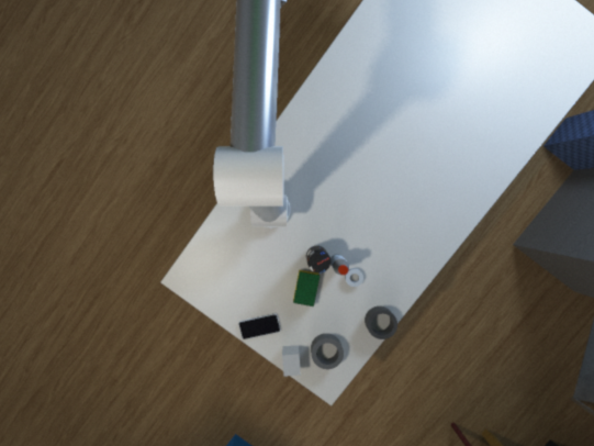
Q1. Distance from camera: which is greater, the sponge near (306,288) or the spot at (528,302)? Answer in a sentence.
A1. Between the spot at (528,302) and the sponge near (306,288), the one that lies farther from the camera is the spot at (528,302).

Q2. What's the distance from my viewpoint to the phone near (259,326)? Answer in a sentence.
A2. The phone near (259,326) lies at roughly 1.28 m from the camera.

Q3. Which is the more distant of the spot at (262,1) and the jar near (317,259)? Answer in a sentence.
A3. Between the jar near (317,259) and the spot at (262,1), the one that lies farther from the camera is the jar near (317,259).

